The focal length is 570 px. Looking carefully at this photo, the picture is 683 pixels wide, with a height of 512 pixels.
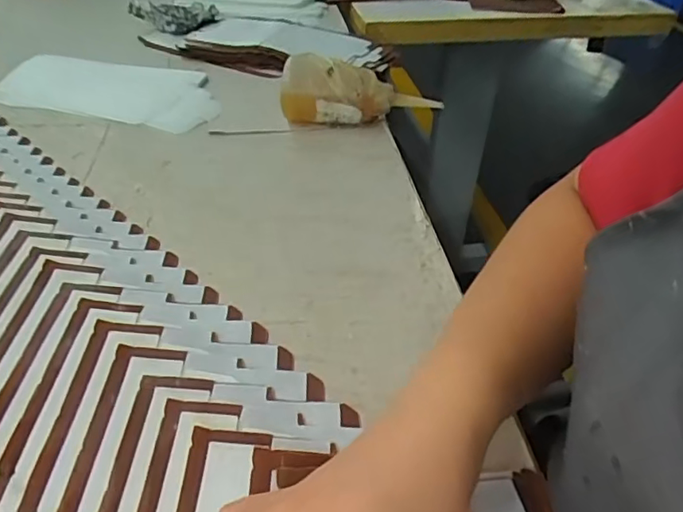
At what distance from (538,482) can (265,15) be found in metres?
0.77

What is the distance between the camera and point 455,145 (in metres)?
1.33

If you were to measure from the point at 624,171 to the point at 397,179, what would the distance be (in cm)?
24.5

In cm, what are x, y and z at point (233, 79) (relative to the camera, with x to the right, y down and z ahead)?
(-13.8, -22.5, 71.9)

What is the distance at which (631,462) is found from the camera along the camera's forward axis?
0.18 meters

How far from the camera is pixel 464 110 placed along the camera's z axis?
124.3cm

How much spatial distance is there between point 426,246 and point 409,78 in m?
0.69

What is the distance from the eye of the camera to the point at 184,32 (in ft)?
2.65

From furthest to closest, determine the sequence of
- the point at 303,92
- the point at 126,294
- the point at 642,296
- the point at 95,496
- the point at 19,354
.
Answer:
the point at 303,92, the point at 126,294, the point at 19,354, the point at 95,496, the point at 642,296

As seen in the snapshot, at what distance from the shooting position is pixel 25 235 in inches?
16.74

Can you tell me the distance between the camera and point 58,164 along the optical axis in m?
0.53

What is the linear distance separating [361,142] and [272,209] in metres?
0.14

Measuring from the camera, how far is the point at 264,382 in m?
0.33

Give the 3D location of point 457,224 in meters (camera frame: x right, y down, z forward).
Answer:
(0.308, -0.084, 1.533)

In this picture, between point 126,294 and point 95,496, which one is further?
point 126,294

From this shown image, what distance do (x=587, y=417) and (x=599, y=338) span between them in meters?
0.03

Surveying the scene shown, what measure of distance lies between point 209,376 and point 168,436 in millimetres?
44

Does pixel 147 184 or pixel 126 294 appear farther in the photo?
pixel 147 184

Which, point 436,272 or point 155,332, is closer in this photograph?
point 155,332

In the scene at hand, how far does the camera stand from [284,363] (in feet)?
1.14

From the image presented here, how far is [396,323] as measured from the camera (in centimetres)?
37.6

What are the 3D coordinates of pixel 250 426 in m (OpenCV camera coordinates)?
(-0.049, 0.092, 0.305)

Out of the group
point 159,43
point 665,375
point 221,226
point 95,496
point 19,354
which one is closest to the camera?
point 665,375
